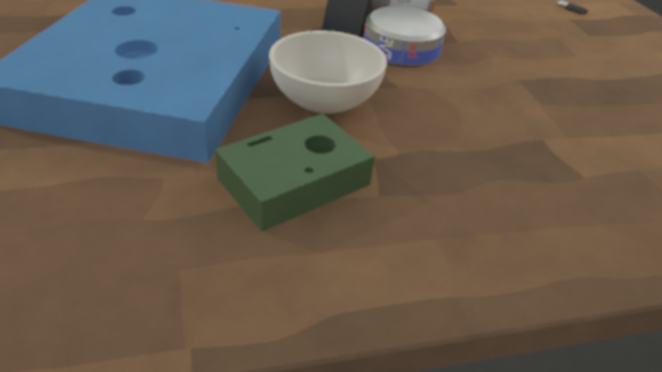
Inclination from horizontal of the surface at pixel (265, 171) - 0 degrees
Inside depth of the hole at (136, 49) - 0.01 meters
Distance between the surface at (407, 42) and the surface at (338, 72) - 0.08 meters
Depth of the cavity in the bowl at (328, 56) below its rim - 0.04 meters
